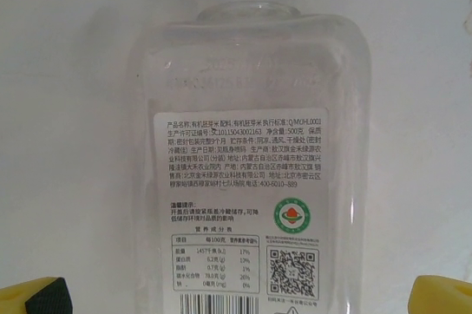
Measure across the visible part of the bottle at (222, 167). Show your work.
Physical size ≈ 11.4 cm
Edge pixels: (137, 167), (365, 167)
Apparent size = 365 - 137 = 228 px
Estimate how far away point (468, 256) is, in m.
0.159
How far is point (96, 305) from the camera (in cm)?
19.1
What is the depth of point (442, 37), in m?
0.150
